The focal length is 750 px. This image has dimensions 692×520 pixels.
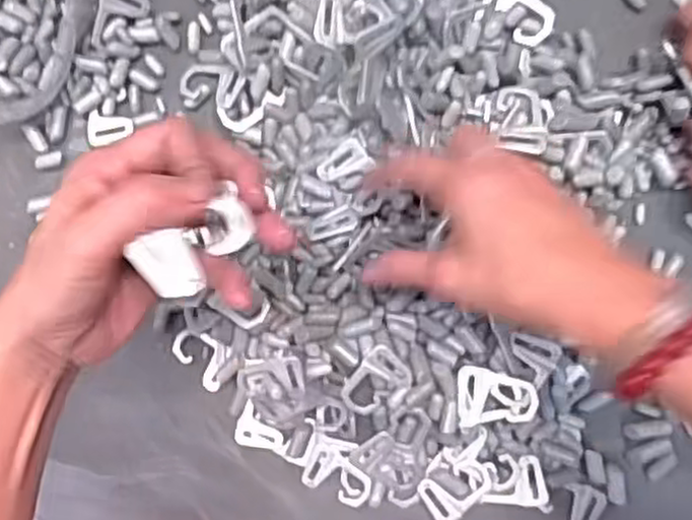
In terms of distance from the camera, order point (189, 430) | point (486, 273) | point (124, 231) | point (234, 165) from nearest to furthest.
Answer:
point (124, 231) → point (234, 165) → point (486, 273) → point (189, 430)

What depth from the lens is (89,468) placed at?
424mm

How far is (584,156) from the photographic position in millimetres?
465

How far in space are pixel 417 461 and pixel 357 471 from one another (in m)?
0.036

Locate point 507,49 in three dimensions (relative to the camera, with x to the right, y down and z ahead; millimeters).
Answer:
(89, -122, 475)

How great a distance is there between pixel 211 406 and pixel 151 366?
46 mm

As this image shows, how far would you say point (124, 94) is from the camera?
0.462 m

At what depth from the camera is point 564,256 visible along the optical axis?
334 mm

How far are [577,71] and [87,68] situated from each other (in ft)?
0.944

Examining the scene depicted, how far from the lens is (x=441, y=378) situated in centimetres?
44.5

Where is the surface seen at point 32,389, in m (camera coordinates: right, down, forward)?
(-0.133, 0.055, 0.298)

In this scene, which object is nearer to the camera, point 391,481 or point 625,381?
point 625,381

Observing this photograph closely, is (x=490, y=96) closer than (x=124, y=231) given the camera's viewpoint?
No

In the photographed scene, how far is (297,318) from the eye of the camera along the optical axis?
449 mm

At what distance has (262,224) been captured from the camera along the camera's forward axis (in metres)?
0.305

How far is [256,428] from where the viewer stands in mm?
467

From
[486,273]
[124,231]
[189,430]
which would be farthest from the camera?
[189,430]

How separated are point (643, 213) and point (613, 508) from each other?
0.575ft

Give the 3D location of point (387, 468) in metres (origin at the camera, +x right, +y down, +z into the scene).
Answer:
(0.023, 0.129, 0.467)

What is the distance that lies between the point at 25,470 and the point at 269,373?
0.597 ft

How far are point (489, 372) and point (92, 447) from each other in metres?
0.235

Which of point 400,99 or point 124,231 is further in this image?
point 400,99

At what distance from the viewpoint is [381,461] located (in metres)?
0.465
